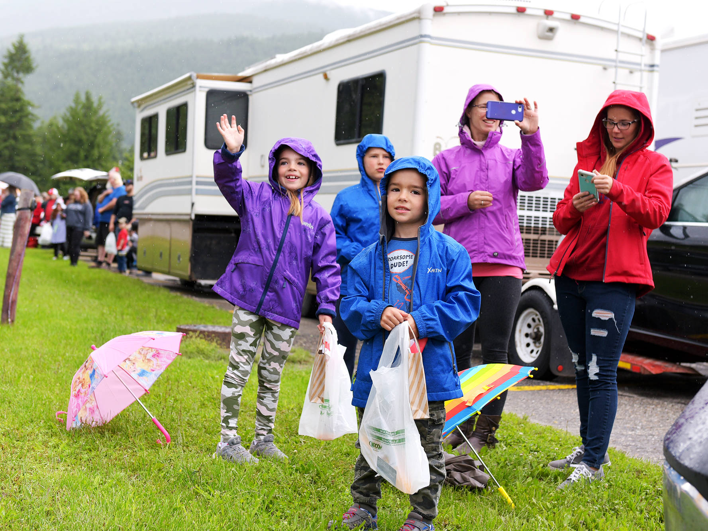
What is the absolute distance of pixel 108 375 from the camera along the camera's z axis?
392 cm

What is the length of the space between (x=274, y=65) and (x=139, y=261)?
5.72 m

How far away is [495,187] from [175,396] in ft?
8.18

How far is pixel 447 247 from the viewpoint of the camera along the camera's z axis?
117 inches

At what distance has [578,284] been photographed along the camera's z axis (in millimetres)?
3718

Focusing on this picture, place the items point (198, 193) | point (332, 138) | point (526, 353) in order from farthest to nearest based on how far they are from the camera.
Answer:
1. point (198, 193)
2. point (332, 138)
3. point (526, 353)

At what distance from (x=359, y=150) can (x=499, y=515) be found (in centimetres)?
226

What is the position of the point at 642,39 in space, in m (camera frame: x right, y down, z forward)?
(3.08, -2.42, 7.91)

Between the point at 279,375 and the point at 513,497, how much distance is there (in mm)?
1358

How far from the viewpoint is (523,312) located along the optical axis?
22.8 feet

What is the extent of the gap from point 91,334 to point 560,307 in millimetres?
4794

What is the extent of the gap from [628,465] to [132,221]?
45.3 feet

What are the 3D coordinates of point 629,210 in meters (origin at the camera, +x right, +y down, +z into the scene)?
(1.26, -0.25, 3.38)

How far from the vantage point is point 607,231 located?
3.60m

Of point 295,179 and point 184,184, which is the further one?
point 184,184

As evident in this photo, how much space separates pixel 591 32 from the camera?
7.85 meters

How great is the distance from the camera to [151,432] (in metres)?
4.13

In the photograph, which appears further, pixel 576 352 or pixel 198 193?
pixel 198 193

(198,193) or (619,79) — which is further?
(198,193)

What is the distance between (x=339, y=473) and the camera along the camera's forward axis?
3.72 metres

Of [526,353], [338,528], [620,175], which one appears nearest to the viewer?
[338,528]

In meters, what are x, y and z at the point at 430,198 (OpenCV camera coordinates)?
(0.30, -0.26, 2.94)

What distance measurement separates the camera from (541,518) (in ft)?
10.4
